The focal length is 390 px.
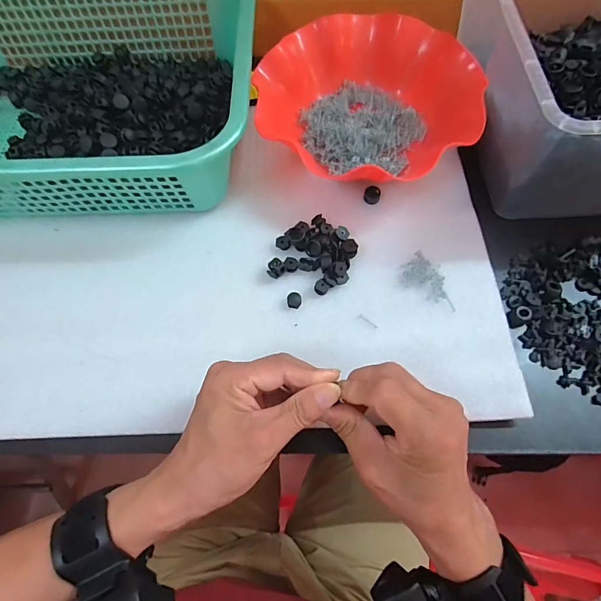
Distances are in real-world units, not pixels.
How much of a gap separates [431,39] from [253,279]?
1.056 ft

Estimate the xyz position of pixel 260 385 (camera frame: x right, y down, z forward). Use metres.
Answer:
(-0.027, 0.057, 0.263)

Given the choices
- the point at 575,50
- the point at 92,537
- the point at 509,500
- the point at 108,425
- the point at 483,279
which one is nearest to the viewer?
the point at 92,537

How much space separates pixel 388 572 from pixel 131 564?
0.18m

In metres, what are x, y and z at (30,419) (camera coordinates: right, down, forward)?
(-0.229, 0.100, 0.333)

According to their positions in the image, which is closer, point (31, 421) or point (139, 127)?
point (31, 421)

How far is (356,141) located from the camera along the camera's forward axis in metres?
0.41

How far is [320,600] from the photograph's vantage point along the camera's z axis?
383 mm

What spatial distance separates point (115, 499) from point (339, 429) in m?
0.15

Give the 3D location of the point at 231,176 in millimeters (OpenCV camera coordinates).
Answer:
(-76, -136, 432)

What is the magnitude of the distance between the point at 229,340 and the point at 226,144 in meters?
0.17

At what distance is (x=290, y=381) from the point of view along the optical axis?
0.27 m

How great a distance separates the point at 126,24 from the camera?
0.48 metres

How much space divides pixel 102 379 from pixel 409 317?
0.27 metres

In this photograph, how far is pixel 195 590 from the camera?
37.5 centimetres

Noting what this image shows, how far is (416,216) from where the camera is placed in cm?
39.9

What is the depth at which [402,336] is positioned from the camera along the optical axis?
34.5cm

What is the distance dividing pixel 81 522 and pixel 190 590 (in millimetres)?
196

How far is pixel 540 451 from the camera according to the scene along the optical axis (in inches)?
12.54

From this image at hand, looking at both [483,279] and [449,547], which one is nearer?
[449,547]

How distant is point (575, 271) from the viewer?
375mm

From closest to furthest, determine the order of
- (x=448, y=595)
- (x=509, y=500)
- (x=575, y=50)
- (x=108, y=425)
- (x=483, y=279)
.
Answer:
(x=448, y=595)
(x=108, y=425)
(x=483, y=279)
(x=575, y=50)
(x=509, y=500)
